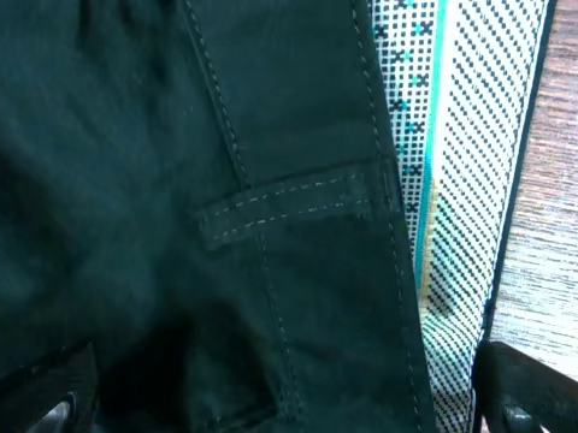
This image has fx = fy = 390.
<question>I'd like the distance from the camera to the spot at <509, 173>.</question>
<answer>~9.1 centimeters</answer>
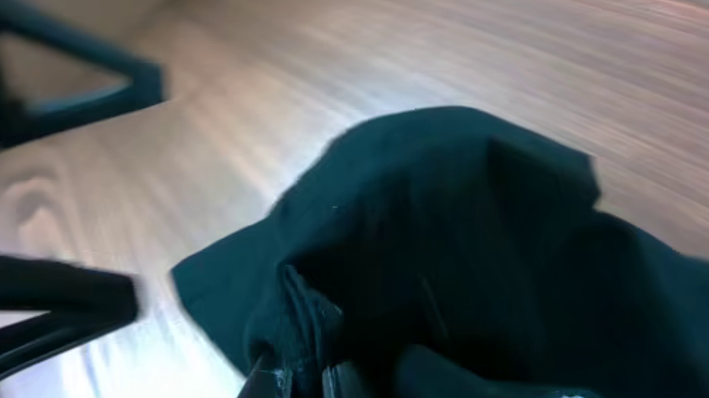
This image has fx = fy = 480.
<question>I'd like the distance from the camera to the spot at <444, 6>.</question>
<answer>~52.5 centimeters</answer>
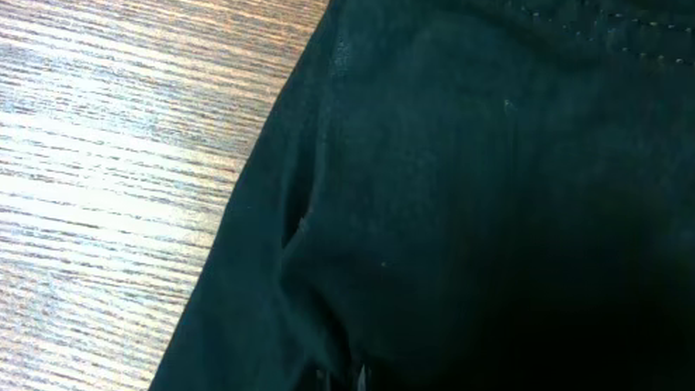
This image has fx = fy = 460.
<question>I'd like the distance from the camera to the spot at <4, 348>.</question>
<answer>~9.8 centimeters</answer>
